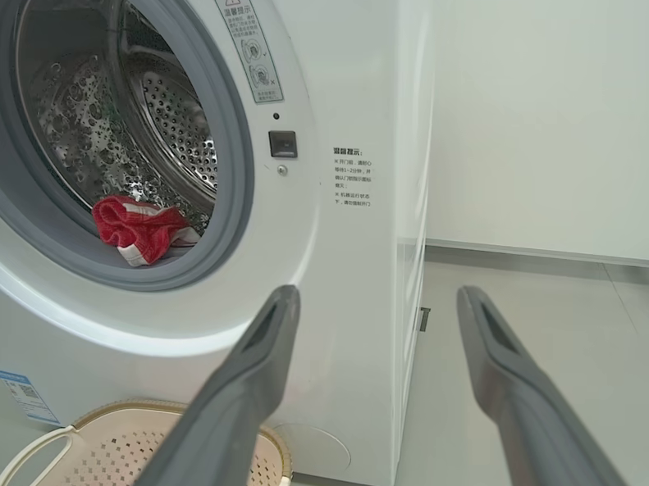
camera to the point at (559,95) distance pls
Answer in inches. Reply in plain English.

In camera coordinates, the point at (559,95) has a depth of 28.2 in.

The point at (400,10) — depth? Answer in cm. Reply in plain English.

The range from the camera to the point at (400,10) is 24.0 cm.

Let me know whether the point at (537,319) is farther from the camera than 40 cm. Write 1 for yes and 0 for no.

1

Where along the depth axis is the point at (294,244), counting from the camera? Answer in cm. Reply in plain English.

The estimated depth of the point at (294,244) from the camera is 35.3 cm.

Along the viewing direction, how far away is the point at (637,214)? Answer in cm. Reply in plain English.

The point at (637,214) has a depth from the camera of 77.6 cm.

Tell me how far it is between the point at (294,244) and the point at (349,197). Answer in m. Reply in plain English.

Measured point to point, the point at (294,244) and the point at (349,197) are 0.076 m apart.

